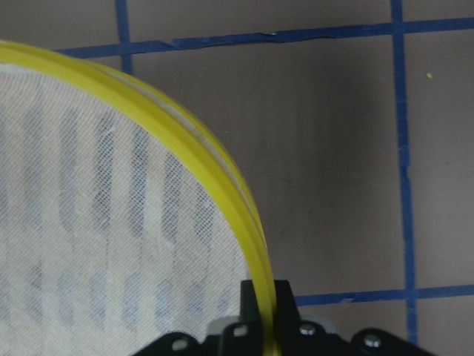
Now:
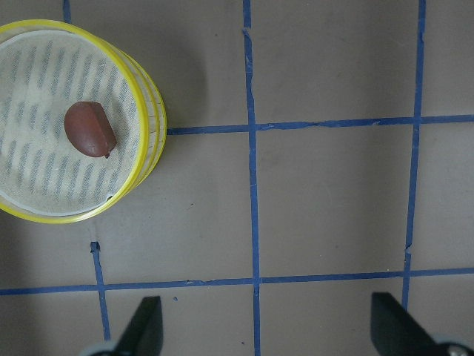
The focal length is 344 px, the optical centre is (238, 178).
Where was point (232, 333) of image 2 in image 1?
out of view
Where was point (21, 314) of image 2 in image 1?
out of view
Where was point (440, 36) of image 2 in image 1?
[434, 171]
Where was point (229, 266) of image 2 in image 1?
out of view
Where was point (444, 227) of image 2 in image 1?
out of view
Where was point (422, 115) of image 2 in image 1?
[416, 288]
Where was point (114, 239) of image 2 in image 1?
out of view
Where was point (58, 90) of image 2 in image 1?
out of view
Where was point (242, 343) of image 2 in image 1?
out of view
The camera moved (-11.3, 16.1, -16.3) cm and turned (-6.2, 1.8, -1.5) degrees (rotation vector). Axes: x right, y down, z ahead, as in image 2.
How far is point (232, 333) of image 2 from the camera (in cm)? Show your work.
In image 1: out of view, so can't triangulate
Estimated depth ≈ 56.3 cm
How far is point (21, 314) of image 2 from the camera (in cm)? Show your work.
In image 1: out of view, so can't triangulate
Estimated depth ≈ 55.5 cm
